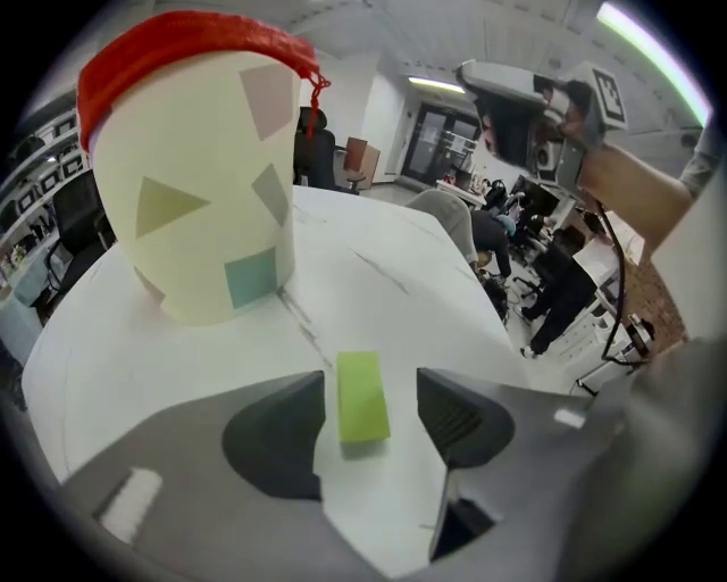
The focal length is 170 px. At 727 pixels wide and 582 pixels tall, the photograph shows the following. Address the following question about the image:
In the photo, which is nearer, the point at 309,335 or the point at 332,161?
the point at 309,335

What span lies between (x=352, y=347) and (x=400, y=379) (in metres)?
0.049

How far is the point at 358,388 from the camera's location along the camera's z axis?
0.106 m

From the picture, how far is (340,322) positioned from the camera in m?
0.161

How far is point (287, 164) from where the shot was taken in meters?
0.114

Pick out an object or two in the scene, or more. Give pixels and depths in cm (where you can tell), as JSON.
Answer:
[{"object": "container", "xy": [192, 205]}, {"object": "green block", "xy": [364, 391], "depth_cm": 10.5}]

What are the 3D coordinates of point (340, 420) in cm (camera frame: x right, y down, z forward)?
(-1.7, 8.3, 9.0)

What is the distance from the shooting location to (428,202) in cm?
77.6

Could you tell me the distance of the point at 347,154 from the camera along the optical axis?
113.04 inches

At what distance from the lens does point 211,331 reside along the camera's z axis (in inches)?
4.69

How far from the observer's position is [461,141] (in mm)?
3520

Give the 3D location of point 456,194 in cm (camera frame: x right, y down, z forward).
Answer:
(100.9, -106.5, 168.0)

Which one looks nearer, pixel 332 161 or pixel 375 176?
pixel 332 161

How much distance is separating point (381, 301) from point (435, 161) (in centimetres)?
585.4

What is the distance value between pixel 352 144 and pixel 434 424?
153.87 inches

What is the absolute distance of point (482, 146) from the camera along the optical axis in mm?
3257

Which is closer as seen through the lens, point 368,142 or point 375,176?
point 368,142
